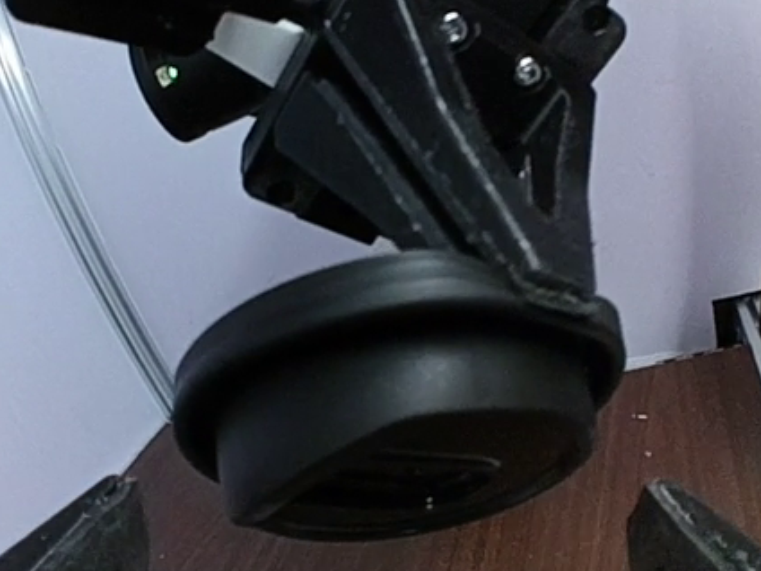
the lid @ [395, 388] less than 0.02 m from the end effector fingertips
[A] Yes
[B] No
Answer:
B
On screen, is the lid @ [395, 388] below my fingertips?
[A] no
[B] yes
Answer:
A
